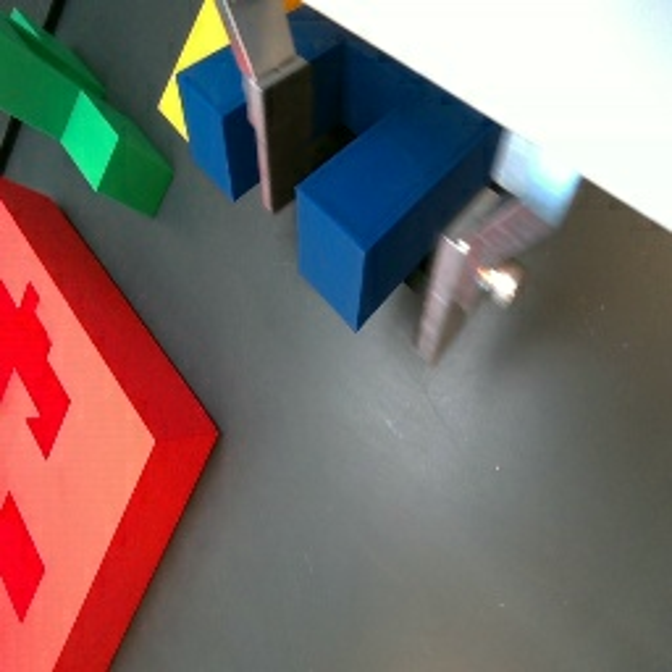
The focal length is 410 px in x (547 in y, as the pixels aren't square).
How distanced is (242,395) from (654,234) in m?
0.21

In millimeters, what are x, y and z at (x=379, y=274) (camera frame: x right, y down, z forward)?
(17, -16, 137)

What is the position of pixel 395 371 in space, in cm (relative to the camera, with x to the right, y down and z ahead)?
(3.4, 1.3, 21.2)

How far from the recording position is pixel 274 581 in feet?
0.76

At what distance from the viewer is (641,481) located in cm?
16.5

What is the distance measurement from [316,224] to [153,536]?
0.19 metres

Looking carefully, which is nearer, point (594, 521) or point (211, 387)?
point (594, 521)

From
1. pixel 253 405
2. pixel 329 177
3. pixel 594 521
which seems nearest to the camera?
pixel 329 177

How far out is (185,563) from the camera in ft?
0.85

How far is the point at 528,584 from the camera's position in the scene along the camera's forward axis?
0.589ft

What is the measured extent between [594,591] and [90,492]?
0.25 metres

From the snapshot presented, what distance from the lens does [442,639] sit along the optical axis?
19.3cm

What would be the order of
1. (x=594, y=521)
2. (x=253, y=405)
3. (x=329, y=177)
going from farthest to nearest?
(x=253, y=405), (x=594, y=521), (x=329, y=177)

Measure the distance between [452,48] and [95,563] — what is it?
0.802 ft

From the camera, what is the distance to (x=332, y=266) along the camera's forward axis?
0.14 metres

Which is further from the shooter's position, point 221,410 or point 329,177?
point 221,410

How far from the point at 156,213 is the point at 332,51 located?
165 millimetres

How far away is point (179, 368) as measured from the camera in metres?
0.27

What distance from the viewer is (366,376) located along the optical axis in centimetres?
21.8

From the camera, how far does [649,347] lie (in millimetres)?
167

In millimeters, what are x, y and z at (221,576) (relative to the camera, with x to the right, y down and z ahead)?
(-64, 108, 248)

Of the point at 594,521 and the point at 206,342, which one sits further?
the point at 206,342

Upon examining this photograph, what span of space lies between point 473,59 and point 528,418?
0.14m
